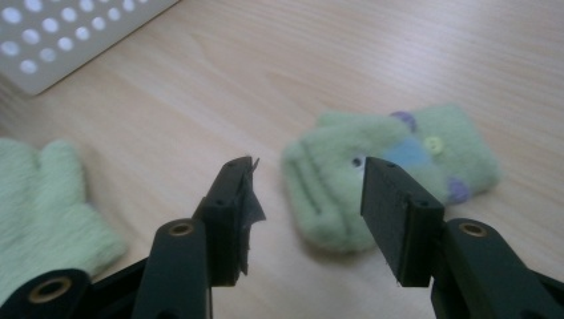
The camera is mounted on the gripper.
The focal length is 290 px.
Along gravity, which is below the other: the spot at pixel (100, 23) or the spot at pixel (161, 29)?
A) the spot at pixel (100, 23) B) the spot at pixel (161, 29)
B)
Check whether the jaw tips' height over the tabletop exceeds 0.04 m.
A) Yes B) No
A)
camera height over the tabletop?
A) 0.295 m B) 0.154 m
B)
